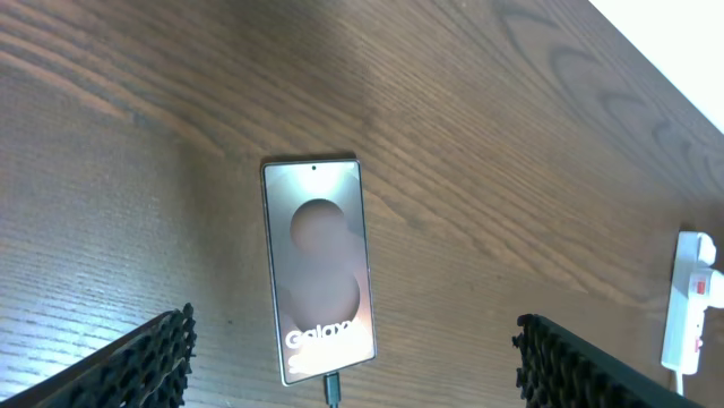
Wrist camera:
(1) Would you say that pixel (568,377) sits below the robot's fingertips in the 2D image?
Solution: Yes.
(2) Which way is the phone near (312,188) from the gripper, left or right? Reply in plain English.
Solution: Left for the phone.
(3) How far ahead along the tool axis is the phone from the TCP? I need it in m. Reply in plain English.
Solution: The phone is 0.181 metres ahead.
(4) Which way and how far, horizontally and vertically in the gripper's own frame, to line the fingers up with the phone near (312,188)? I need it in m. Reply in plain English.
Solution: Shift 0.038 metres left and 0.038 metres down.
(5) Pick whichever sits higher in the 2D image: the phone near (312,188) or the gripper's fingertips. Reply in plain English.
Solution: The phone near (312,188) is higher in the 2D image.
